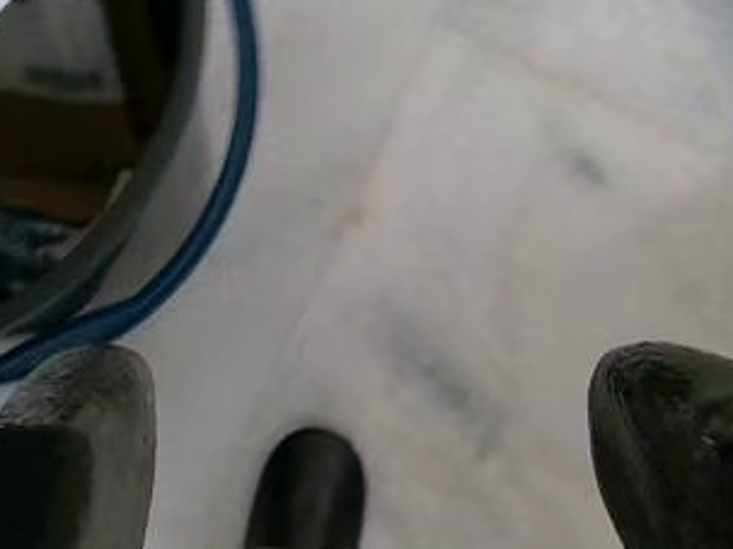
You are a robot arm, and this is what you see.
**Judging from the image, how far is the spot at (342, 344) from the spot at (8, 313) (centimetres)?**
30.6 cm

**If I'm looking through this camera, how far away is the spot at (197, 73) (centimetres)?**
40.7 cm

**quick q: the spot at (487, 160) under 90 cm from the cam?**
yes

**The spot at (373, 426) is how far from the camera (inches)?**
25.7 in

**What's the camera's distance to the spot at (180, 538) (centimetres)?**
64.1 cm

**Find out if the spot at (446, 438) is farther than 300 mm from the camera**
yes

